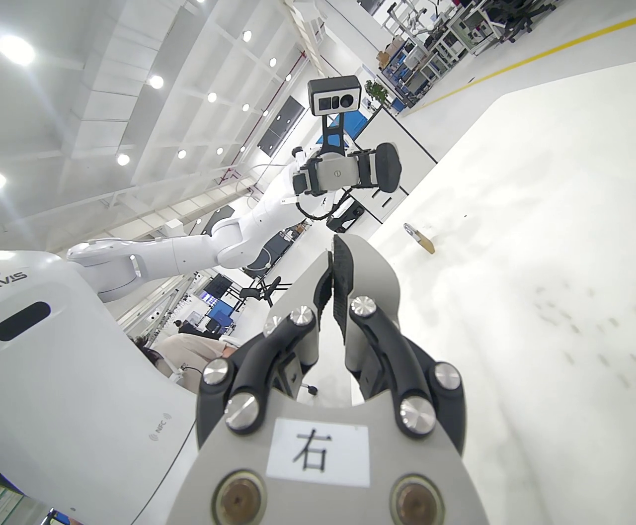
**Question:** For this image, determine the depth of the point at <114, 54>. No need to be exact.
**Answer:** About 88 in.

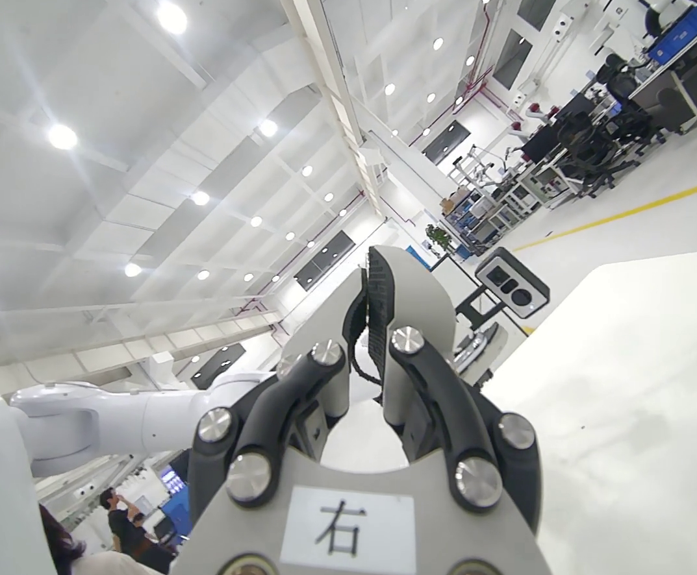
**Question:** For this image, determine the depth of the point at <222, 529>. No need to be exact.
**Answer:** About 2 in.

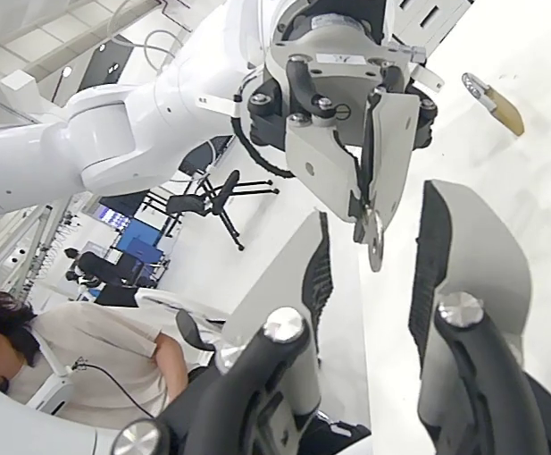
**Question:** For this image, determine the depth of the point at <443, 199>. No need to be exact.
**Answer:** About 4 in.

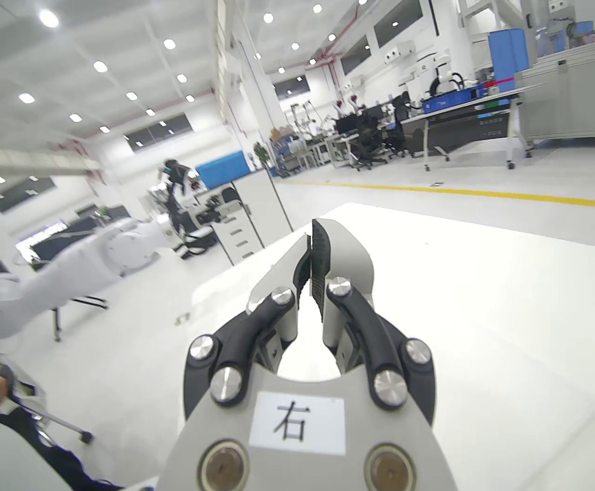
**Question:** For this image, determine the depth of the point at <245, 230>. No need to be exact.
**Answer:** About 110 in.

